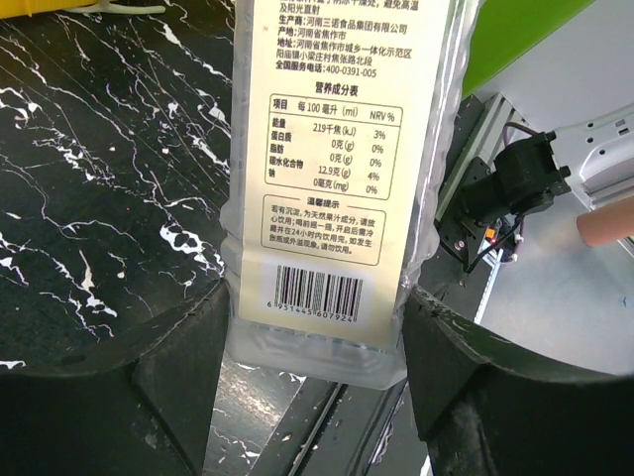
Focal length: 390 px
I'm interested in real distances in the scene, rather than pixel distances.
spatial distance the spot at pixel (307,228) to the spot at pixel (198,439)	6.9 centimeters
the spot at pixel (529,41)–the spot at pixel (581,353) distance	47.0 centimeters
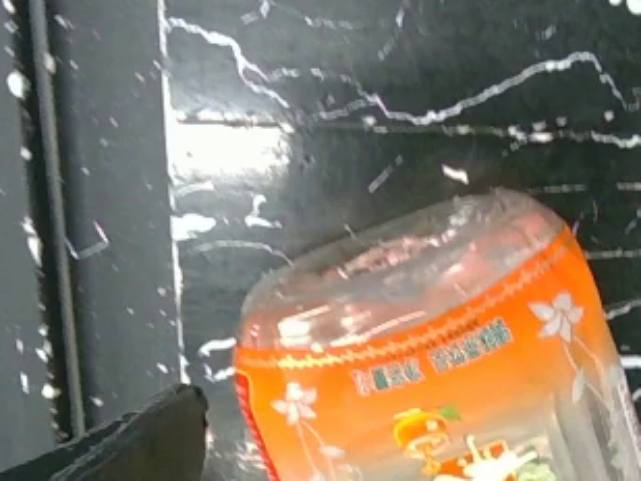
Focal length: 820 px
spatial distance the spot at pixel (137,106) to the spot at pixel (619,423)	17.5 centimeters
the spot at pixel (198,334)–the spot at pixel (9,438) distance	7.5 centimeters
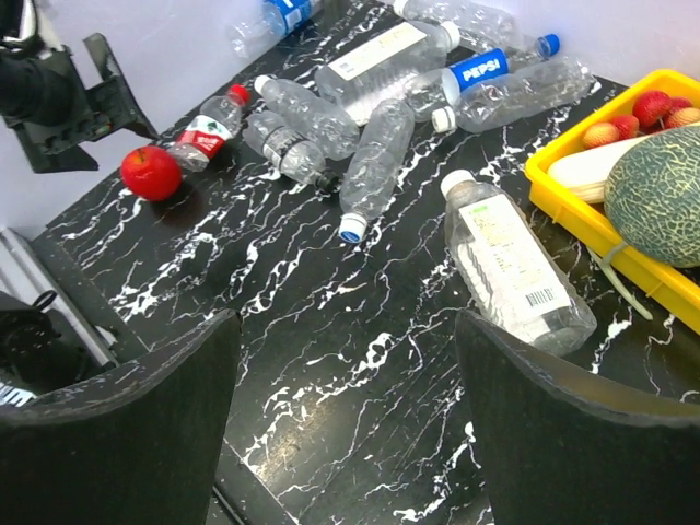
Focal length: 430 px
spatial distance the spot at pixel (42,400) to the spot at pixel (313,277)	46.1 centimeters
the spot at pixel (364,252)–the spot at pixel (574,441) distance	47.4 centimeters
